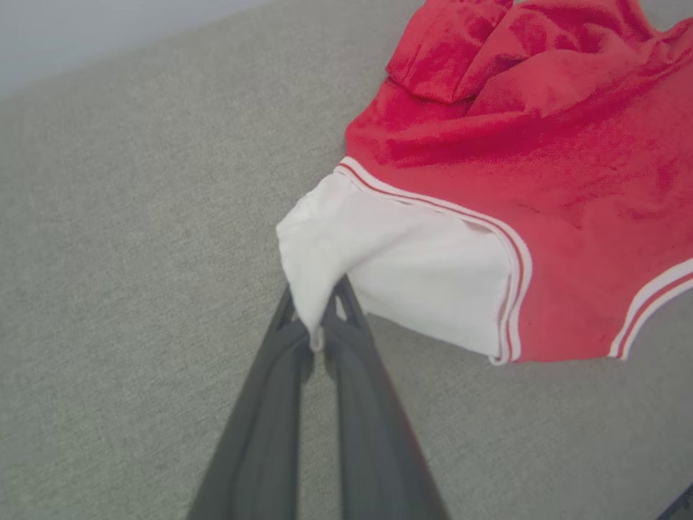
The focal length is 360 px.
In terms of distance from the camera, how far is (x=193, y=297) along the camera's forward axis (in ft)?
0.710

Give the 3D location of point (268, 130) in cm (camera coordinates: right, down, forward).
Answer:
(-6.1, -10.0, 26.7)

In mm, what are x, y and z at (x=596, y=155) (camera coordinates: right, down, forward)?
(184, -77, 261)

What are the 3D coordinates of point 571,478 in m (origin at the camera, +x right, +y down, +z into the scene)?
(0.130, 0.127, 0.208)

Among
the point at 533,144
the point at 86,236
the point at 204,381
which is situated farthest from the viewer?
the point at 533,144

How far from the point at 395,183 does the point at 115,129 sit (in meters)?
0.225

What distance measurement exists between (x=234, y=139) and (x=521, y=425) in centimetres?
27.1

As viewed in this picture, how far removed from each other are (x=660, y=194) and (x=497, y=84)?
14.2 centimetres

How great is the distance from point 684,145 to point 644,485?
0.788 ft

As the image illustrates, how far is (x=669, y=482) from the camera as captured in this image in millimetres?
213

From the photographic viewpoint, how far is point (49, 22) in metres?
0.375

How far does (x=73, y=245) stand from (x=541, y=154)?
1.092 feet

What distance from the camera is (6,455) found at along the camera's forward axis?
0.596 ft

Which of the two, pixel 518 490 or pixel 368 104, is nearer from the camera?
pixel 518 490

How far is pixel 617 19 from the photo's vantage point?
271 mm

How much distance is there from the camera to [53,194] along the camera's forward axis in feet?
0.792

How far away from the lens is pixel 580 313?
210 mm

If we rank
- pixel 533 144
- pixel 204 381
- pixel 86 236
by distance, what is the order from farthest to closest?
pixel 533 144 → pixel 86 236 → pixel 204 381

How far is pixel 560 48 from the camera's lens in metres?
0.257

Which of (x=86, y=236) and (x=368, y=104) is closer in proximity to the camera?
(x=86, y=236)

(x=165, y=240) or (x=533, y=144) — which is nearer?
(x=165, y=240)

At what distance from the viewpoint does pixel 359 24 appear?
32.5 centimetres
